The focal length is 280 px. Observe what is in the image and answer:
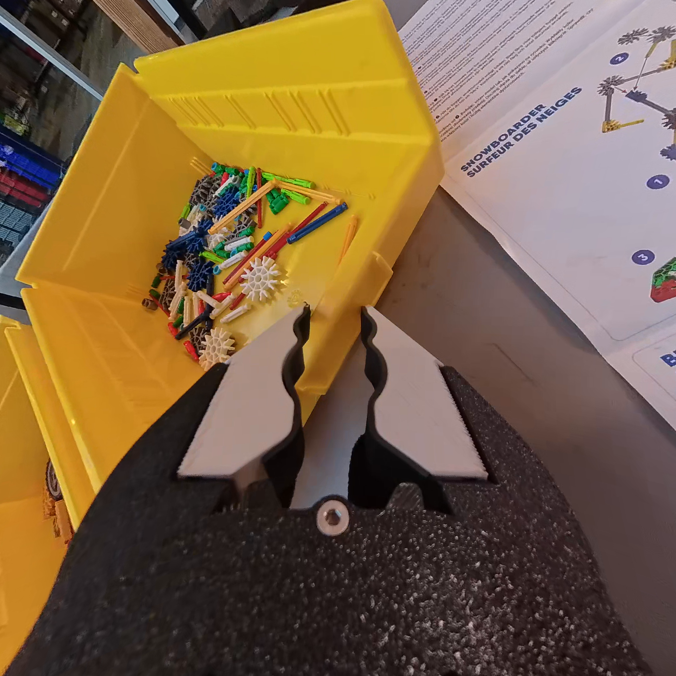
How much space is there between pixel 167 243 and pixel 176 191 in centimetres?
5.7

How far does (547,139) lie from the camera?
156 millimetres

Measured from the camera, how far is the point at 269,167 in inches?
10.00

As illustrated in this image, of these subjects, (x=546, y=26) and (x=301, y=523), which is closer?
(x=301, y=523)

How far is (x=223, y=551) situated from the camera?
1.87 inches

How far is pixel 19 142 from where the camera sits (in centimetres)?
318.8

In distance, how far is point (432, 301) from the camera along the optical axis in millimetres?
168

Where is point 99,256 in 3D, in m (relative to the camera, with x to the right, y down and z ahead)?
(-0.241, -0.083, 0.286)

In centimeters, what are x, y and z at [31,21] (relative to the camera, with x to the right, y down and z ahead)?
(-428.2, -441.9, 395.8)

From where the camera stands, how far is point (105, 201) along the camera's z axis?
10.73 inches

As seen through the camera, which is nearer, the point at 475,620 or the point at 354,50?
the point at 475,620

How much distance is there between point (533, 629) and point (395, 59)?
169mm

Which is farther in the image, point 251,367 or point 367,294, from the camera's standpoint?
point 367,294

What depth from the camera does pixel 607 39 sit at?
0.153m

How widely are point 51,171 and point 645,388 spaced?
5233mm

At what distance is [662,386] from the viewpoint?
11.3 cm

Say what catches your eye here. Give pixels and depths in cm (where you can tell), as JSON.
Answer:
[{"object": "yellow bin", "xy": [292, 91], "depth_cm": 15.5}, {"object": "white connector", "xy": [261, 277], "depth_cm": 23.5}, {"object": "thin yellow rod", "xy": [347, 237]}]

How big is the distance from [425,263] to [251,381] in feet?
0.440
